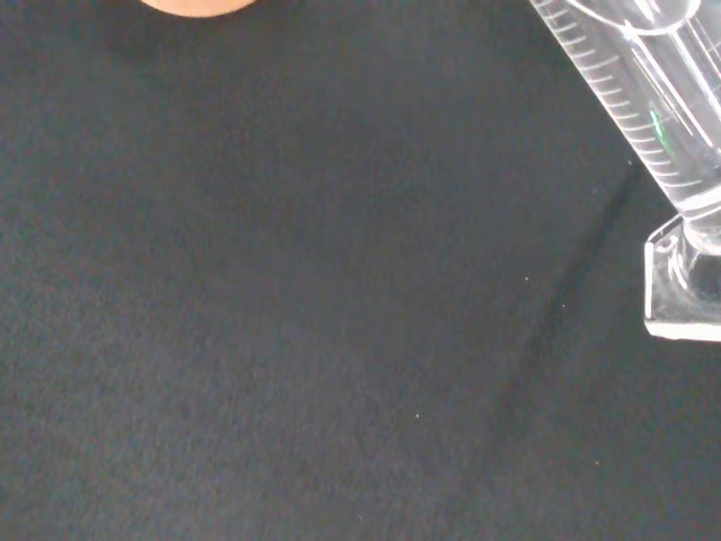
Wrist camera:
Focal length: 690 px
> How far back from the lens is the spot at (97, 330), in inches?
10.1 inches
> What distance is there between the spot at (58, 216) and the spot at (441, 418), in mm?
162 millimetres
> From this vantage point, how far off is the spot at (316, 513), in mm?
259 millimetres
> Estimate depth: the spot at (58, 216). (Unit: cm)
25.8 centimetres
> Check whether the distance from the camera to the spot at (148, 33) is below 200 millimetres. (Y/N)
N
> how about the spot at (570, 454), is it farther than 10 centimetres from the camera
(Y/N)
Y
